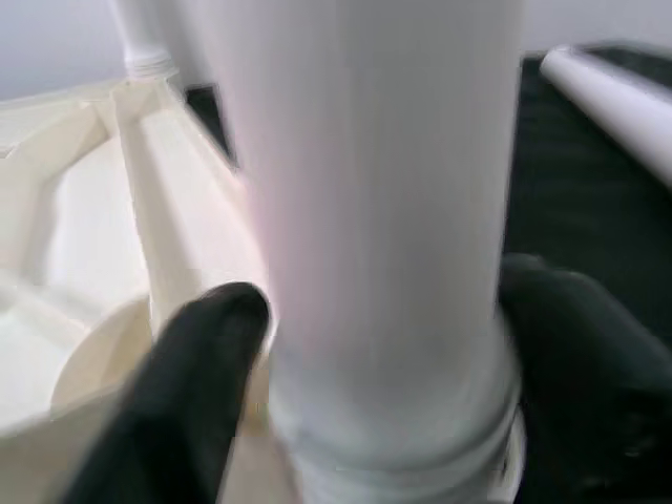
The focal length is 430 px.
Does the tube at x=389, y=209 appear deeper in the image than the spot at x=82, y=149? No
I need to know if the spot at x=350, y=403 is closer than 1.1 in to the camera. No
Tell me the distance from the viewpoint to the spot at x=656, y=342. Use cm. 6.1 cm
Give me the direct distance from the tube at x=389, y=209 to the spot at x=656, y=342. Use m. 0.046 m
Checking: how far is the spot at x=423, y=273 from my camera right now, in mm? 55 mm
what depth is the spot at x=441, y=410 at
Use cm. 6.6 cm
